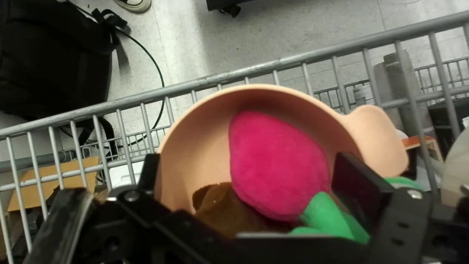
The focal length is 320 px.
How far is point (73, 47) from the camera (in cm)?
75.4
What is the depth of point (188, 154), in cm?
20.0
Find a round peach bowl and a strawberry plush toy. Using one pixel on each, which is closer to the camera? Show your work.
Round peach bowl: at (192, 149), depth ≈ 19.9 cm
Strawberry plush toy: at (279, 162), depth ≈ 16.3 cm
Depths: 16.3 < 19.9
Answer: strawberry plush toy
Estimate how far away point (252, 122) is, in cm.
18.0
